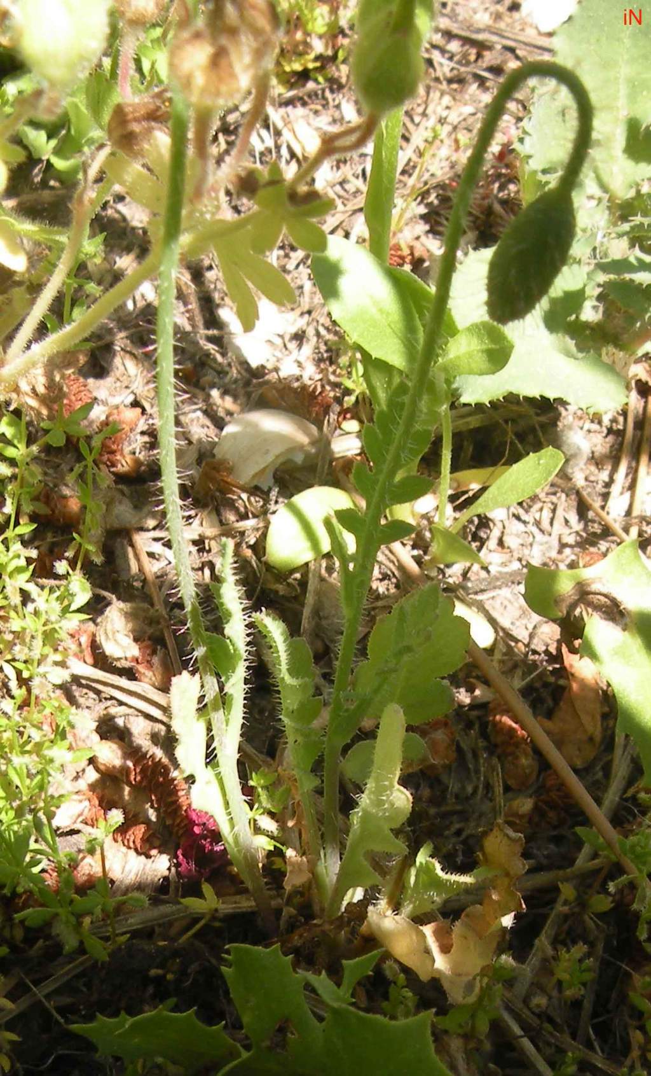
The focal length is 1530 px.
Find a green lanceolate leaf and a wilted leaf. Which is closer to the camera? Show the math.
Green lanceolate leaf: pixel (376, 809), depth ~ 28.5 cm
Wilted leaf: pixel (577, 712), depth ~ 35.5 cm
Depths: 28.5 < 35.5
Closer: green lanceolate leaf
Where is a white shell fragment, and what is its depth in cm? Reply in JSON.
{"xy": [264, 445], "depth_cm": 37.5}
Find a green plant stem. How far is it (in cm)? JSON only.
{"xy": [407, 422], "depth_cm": 27.6}
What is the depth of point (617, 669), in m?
0.332
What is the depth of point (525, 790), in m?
0.345
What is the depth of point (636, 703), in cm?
32.6
